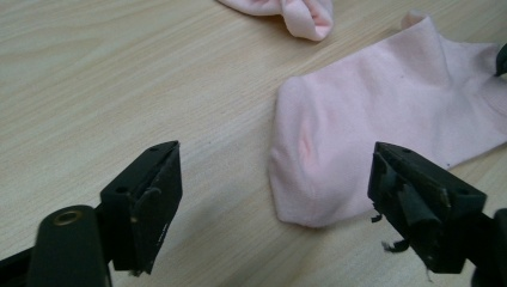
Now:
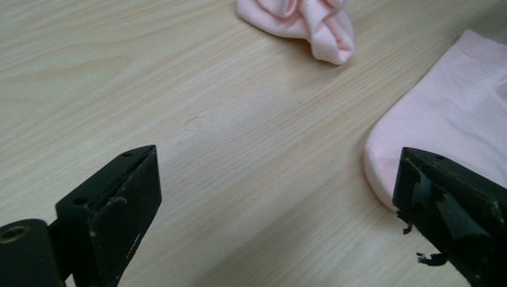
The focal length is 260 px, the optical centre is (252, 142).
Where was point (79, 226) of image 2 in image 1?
on the gripper
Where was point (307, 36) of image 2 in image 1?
[280, 9]
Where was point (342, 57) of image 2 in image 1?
[320, 33]
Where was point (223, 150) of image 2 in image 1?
[190, 127]
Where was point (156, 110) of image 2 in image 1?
[122, 89]
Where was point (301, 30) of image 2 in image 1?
[275, 4]
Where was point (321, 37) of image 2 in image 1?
[293, 8]
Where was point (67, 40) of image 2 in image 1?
[37, 24]
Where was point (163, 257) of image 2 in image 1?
hidden
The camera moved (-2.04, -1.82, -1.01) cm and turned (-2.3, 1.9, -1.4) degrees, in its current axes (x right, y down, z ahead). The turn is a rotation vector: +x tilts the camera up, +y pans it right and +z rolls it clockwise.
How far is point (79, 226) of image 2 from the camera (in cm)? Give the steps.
Match in image 1: it moves with the camera, so can't triangulate
Depth by eye ~ 5.7 cm
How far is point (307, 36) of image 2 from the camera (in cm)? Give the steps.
Match in image 1: (280, 9)
Lens distortion: small
Corrected for the turn = (280, 9) rotated by (2.3, -1.9, 1.4) degrees = (275, -3)
Parallax in y = -3 - 36 = -39 px
Pixels from centre = -3 - 142 = -145 px
Depth = (focal length * move down - pixels from centre * move ahead) / parallax = (260 * (-1.82) - (-145) * (-1.01)) / (-39) = (-473.2 - 146.45) / (-39) = -619.65 / (-39) = 15.9 cm
